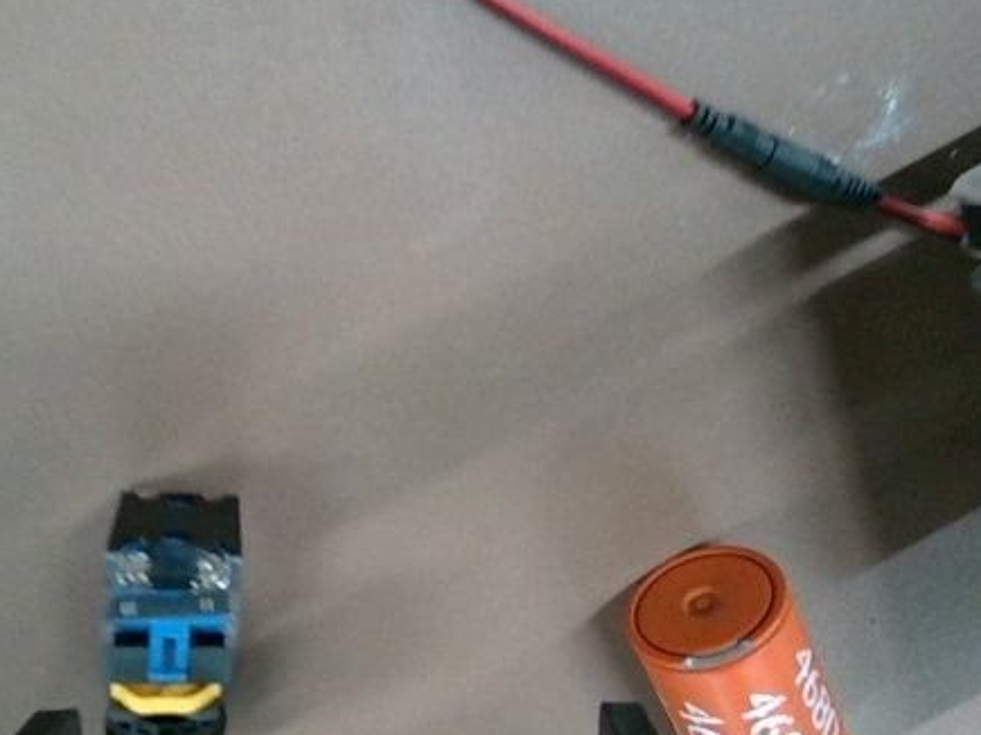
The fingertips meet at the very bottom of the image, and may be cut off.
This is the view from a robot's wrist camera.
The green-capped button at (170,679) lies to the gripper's left.
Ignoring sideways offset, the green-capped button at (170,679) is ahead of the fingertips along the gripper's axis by 3.2 centimeters.
